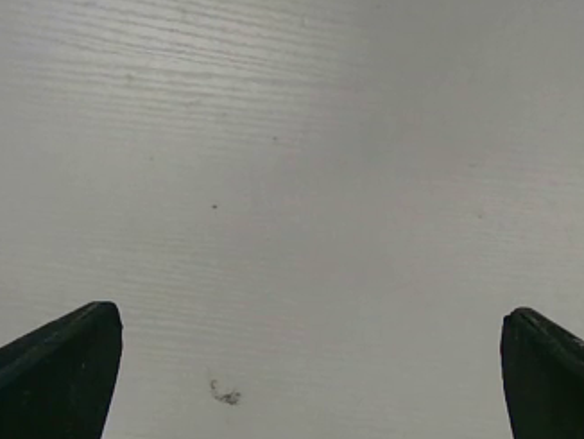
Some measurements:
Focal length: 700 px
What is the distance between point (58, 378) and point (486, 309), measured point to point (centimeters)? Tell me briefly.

About 27.6 centimeters.

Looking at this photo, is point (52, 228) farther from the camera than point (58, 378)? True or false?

True.

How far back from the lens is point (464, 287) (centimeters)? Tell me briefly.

Approximately 35.5 centimeters.

